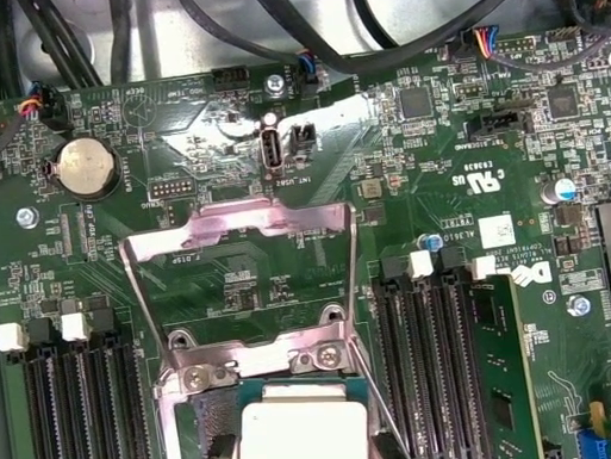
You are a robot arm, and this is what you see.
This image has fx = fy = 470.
The distance between the lens and the spot at (62, 6) is 7.5 inches.
The coin battery at (87, 167) is at a depth of 6.4 inches.
Depth-wise, of the cpu at (303, 440) and the spot at (181, 159), the nearer is the cpu at (303, 440).
In the comparison between the spot at (569, 53) and the spot at (309, 70), the closer to the camera is the spot at (309, 70).
